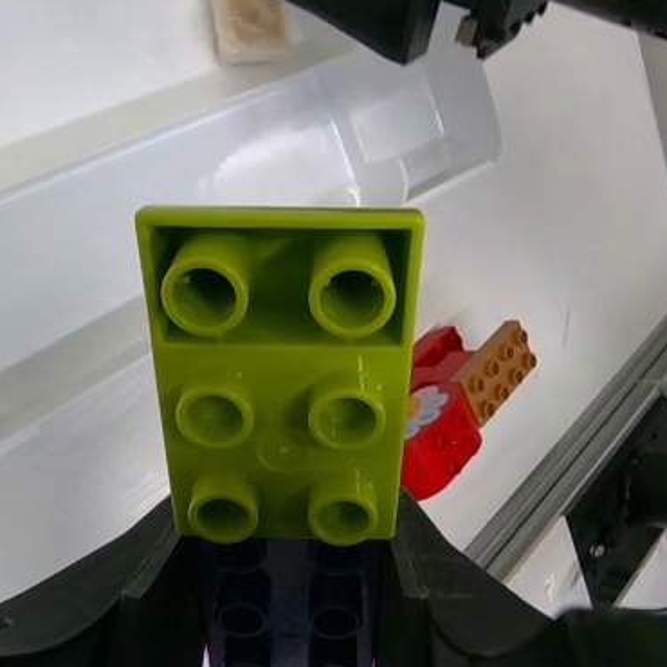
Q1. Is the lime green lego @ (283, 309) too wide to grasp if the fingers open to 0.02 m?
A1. Yes.

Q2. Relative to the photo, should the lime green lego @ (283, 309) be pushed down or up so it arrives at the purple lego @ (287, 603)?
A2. Down.

